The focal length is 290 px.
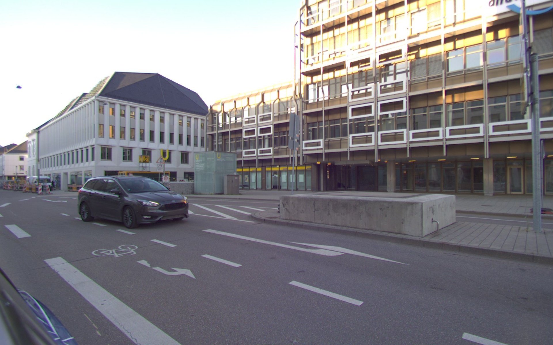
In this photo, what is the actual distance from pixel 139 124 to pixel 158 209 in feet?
137

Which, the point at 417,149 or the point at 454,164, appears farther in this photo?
the point at 454,164

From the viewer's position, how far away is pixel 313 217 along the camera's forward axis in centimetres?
764

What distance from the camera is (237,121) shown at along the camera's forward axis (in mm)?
38402

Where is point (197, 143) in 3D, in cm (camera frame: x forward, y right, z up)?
(5297, -1378, 494)

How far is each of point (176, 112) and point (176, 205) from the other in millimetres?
44799

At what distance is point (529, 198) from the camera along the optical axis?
19975 mm

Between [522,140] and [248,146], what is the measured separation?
1317 inches

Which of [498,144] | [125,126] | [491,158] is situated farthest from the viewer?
[125,126]

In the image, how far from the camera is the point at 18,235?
7.31m

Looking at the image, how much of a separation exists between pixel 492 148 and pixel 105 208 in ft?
78.4

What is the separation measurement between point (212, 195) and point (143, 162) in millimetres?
17754

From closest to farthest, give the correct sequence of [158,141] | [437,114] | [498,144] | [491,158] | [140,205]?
[140,205] → [498,144] → [491,158] → [437,114] → [158,141]

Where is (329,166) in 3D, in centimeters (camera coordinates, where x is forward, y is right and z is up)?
(3430, 681, 66)

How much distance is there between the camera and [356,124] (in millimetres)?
30024

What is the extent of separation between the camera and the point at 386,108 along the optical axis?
81.9 ft

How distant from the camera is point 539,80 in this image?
6.94m

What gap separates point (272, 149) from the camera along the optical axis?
34463 millimetres

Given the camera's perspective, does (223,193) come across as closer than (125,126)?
Yes

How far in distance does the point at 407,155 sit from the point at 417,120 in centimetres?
678

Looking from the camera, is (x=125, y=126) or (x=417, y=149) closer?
(x=417, y=149)

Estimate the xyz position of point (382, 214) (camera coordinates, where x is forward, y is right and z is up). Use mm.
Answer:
(6442, 2470, -939)

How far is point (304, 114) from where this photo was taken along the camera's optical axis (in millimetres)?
29645
